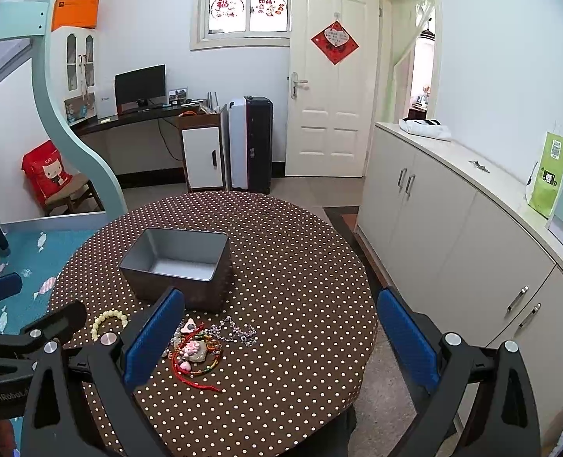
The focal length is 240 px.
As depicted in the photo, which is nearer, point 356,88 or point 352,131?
point 356,88

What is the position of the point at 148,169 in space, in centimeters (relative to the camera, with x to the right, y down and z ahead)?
(-139.7, -61.4, 220.2)

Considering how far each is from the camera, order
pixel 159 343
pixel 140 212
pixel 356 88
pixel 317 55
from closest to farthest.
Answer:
pixel 159 343, pixel 140 212, pixel 317 55, pixel 356 88

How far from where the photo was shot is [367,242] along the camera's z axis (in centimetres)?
143.9

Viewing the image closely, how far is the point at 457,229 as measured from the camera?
2.321 ft

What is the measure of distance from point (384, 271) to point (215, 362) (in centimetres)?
120.2

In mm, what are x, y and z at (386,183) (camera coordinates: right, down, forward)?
(555, -236, 1174)

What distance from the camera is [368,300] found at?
0.331 meters

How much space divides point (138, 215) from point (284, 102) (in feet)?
6.286

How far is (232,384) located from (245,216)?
0.342 metres

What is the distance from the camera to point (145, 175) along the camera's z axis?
2.213 metres

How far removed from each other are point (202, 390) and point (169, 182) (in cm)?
239.8

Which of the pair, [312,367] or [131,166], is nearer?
[312,367]

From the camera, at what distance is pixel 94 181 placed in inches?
28.61

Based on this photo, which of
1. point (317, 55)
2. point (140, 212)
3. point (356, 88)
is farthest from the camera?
point (356, 88)

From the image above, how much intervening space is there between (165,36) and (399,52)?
2.147 meters

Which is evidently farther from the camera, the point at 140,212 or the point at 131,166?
the point at 131,166

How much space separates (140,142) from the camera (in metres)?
2.017

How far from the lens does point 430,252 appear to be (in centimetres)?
87.2

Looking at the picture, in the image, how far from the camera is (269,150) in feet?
5.988

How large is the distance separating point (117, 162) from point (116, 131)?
1.157 ft

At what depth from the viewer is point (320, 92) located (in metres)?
1.898

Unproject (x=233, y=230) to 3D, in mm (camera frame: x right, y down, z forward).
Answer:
(-93, 5, 463)
